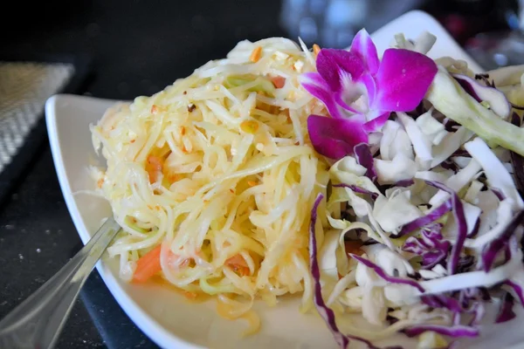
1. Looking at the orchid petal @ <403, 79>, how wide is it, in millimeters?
26 mm.
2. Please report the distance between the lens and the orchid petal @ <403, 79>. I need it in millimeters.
286 mm.
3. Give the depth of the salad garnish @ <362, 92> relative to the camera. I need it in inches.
12 in.
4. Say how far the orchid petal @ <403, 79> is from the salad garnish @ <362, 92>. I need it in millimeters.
20 mm.
